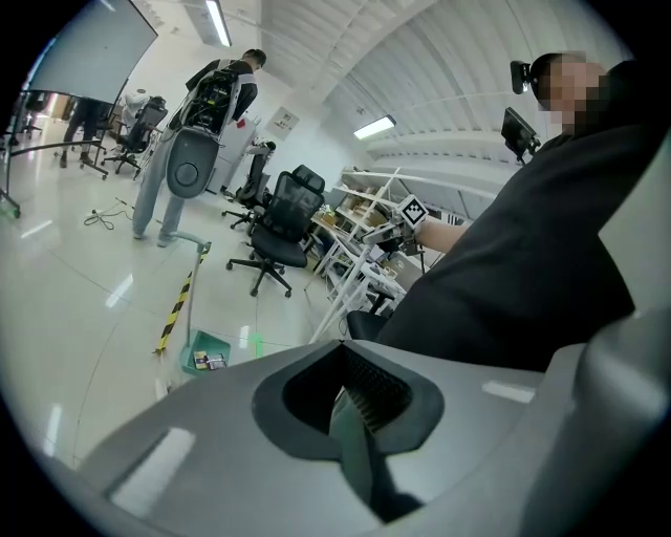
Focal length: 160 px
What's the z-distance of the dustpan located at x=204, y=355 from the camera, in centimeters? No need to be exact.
62
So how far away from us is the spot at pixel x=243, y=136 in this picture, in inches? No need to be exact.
84
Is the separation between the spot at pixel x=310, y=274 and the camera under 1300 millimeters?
No.
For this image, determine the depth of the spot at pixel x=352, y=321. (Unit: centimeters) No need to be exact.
89
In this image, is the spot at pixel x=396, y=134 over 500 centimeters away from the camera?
No.
